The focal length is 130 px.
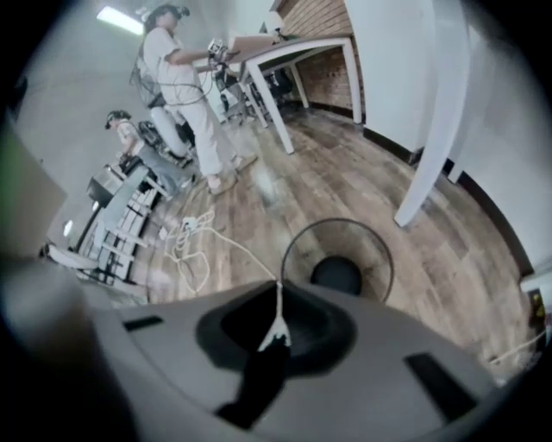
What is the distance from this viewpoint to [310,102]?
4.951 ft

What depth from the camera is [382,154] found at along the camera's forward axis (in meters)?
0.641

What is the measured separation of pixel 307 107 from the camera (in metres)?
1.645

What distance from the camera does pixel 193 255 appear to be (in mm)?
846

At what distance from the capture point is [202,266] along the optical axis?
751 mm

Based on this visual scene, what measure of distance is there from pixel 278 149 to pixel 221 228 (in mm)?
885

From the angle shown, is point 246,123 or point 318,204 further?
point 246,123

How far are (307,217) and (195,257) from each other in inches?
32.56

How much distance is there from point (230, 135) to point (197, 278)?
2958 mm

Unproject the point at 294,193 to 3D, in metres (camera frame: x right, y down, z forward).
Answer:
(0.095, -0.144, 0.765)

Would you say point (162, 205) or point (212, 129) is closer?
point (212, 129)

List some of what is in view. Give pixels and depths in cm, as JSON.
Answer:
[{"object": "wastebasket", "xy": [338, 260], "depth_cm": 44.7}]

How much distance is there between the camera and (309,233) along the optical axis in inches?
23.36

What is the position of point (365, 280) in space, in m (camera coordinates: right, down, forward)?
(0.319, 0.233, 0.396)

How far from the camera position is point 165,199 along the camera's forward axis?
2198 mm

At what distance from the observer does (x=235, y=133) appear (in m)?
2.404

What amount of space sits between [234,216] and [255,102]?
5.571 feet

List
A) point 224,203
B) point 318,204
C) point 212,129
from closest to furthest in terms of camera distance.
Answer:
1. point 318,204
2. point 212,129
3. point 224,203
